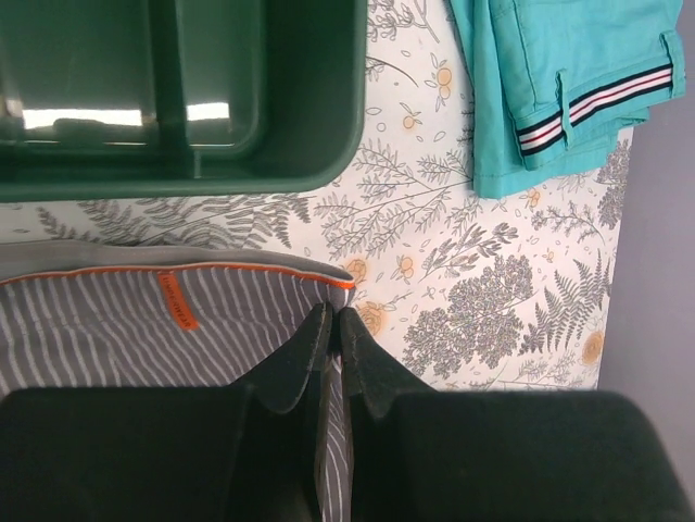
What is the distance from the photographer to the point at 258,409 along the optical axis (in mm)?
40

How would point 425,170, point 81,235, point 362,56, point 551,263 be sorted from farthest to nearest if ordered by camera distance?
point 551,263 → point 425,170 → point 81,235 → point 362,56

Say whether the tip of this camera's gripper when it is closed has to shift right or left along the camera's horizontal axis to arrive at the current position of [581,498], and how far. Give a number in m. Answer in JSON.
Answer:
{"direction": "right", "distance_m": 0.018}

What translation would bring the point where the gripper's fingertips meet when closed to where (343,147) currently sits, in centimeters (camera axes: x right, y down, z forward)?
(0.3, -6.4, 1.8)

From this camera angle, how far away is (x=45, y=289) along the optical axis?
184mm

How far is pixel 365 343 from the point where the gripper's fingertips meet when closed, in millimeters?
44

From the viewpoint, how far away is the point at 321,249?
27.0 cm

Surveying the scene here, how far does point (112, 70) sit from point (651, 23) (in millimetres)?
408

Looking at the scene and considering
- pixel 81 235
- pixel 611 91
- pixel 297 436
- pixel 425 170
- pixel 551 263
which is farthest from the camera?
pixel 551 263

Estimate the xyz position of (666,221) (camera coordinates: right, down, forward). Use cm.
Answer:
(34.3, -4.6, 44.1)

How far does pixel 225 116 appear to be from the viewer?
21.8 cm

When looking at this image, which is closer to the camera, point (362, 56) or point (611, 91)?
point (362, 56)

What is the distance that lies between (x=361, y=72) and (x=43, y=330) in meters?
0.174

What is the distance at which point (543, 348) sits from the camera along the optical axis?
428 millimetres

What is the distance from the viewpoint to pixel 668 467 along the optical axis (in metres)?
0.030

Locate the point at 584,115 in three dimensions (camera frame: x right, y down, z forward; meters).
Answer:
(0.190, -0.115, 0.326)

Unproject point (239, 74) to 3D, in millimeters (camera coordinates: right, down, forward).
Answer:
(-51, -98, 217)

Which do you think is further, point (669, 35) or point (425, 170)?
point (669, 35)

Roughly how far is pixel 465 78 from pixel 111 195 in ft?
0.834

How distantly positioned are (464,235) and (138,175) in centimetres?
24.8

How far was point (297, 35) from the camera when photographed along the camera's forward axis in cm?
18.8

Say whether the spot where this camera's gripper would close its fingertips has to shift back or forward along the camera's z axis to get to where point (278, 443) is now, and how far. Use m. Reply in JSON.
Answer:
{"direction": "back", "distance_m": 0.099}

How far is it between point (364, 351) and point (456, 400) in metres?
0.067

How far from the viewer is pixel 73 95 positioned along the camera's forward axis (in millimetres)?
184

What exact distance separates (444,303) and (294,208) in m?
0.154

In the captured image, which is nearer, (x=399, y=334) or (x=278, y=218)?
(x=278, y=218)

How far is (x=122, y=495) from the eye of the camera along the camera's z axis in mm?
29
